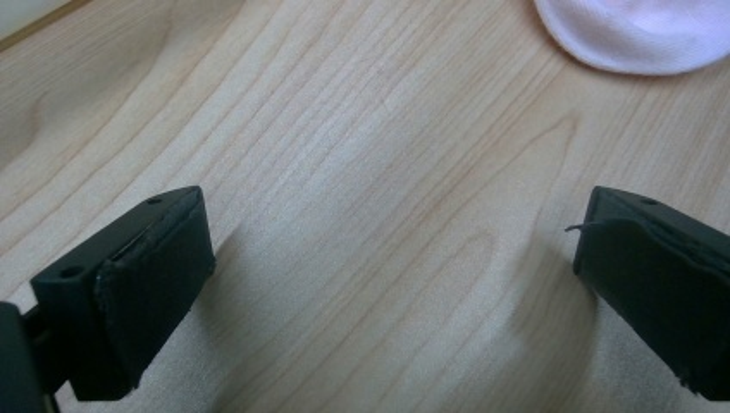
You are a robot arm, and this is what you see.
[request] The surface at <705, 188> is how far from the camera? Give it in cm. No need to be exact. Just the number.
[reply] 10
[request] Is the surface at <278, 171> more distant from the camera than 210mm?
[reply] no
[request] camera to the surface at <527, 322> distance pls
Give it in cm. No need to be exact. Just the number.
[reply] 9
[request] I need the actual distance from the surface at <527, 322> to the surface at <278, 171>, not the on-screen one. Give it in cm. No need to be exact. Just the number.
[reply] 8
